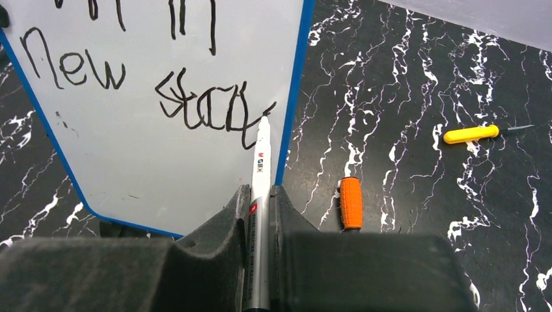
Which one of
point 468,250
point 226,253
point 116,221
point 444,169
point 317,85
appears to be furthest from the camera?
point 317,85

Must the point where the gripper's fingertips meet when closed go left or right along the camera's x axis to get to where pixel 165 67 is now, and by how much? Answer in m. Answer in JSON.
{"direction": "left", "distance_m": 0.064}

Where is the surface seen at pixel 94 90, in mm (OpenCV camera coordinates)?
(-134, -50, 205)

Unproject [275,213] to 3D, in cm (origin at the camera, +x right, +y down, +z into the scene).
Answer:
(0.0, 2.0, 10.2)

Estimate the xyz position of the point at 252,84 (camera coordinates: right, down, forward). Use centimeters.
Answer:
(-1.5, -4.7, 17.8)

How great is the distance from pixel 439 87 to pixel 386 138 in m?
0.156

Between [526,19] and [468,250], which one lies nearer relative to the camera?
[468,250]

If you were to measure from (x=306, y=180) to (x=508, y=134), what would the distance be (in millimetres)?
334

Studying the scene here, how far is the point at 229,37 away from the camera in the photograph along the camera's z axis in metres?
0.161

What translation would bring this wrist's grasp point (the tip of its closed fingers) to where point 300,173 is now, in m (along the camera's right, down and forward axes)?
(0.040, 0.002, 0.235)

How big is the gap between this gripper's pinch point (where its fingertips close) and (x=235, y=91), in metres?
0.073

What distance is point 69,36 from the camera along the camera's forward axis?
180 millimetres

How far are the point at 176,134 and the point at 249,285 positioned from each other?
156mm

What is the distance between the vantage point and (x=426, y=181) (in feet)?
1.277

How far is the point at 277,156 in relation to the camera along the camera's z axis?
21.1cm

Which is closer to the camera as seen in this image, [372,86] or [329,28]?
[372,86]

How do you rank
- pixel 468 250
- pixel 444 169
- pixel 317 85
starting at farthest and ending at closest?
pixel 317 85
pixel 444 169
pixel 468 250

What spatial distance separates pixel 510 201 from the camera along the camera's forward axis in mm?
382

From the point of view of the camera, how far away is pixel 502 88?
484 millimetres

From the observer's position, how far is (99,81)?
19.9cm

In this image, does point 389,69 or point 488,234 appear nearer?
point 488,234

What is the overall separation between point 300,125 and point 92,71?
28.1 cm

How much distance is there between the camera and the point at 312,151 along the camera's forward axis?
15.83 inches

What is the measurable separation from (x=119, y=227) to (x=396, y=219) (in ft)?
1.109

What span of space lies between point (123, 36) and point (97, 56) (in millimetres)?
27

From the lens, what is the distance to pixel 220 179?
24.2 centimetres

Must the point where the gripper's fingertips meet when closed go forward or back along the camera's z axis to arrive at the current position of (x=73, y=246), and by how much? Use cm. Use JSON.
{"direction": "back", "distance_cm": 11.6}
